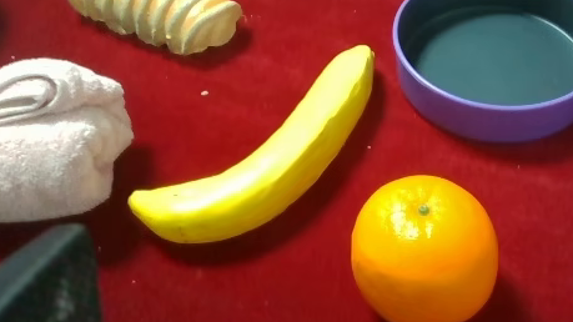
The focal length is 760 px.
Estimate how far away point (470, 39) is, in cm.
56.0
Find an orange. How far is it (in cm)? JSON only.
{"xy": [426, 250], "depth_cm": 36.3}
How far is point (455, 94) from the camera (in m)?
0.520
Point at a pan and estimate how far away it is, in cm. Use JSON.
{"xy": [503, 50], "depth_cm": 55.1}
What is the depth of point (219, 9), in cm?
54.3
